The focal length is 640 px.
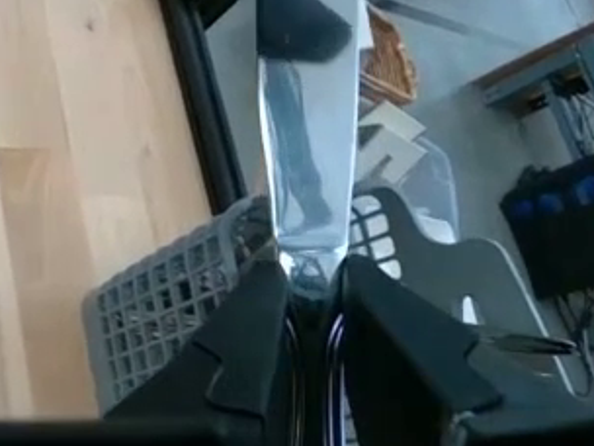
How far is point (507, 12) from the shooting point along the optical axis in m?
3.804

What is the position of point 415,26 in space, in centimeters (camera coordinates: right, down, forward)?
(52.9, -89.1, 287.8)

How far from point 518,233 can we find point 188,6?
8.311 feet

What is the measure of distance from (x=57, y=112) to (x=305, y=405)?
33.1 centimetres

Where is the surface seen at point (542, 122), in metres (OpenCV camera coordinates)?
(1.286, -0.536, 3.438)

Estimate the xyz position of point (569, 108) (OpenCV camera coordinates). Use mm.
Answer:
(1288, -547, 3101)

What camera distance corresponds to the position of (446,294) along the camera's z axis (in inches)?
11.59

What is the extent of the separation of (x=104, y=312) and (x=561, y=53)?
9.728 feet

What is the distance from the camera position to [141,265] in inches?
12.24

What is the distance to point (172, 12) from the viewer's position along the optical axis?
46.6 centimetres

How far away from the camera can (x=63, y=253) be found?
350 mm

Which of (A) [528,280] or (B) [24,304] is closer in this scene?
(B) [24,304]

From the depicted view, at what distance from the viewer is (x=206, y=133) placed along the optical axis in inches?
17.59

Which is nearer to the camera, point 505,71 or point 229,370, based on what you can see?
point 229,370

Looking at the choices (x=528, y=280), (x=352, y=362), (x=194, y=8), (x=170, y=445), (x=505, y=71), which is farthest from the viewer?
(x=505, y=71)

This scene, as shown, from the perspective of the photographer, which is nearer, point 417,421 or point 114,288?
point 417,421

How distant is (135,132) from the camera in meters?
0.416

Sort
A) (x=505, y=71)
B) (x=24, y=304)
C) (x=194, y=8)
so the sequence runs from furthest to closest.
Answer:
(x=505, y=71) > (x=194, y=8) > (x=24, y=304)

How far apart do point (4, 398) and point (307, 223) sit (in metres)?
0.258

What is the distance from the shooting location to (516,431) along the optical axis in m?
0.057

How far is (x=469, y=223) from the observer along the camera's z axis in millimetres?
2570

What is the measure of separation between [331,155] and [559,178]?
2.763 meters

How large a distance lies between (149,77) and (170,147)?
2.19 inches
